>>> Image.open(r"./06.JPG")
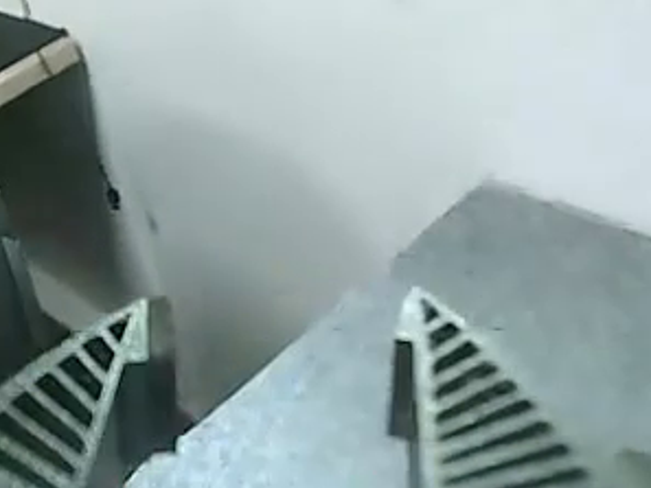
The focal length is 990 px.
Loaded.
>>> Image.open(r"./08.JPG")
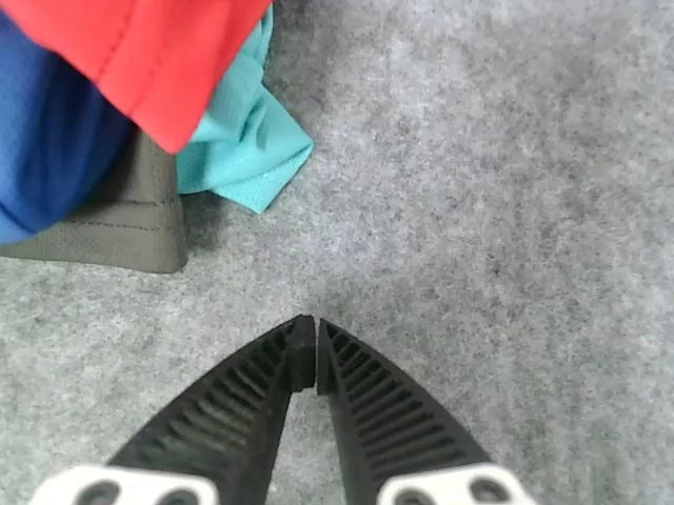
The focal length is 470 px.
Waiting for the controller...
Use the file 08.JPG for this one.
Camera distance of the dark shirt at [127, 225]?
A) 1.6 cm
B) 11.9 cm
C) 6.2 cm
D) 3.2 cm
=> B
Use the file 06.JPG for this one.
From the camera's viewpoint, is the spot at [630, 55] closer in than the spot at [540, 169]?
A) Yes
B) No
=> A
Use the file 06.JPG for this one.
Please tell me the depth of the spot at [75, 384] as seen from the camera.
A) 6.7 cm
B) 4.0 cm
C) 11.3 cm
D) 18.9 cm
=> C
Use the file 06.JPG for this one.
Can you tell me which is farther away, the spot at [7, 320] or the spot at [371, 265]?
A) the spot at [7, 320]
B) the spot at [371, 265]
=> B
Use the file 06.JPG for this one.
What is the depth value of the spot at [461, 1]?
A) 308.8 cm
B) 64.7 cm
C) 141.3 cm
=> B
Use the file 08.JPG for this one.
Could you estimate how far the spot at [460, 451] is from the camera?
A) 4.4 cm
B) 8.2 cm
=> B
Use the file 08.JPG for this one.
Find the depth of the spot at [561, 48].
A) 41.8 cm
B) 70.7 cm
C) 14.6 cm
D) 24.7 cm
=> C
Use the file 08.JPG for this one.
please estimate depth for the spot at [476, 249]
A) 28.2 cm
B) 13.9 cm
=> B
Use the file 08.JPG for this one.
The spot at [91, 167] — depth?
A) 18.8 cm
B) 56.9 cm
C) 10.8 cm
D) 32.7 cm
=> C
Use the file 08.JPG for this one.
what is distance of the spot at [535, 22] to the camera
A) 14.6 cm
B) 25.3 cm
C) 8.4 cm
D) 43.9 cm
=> A
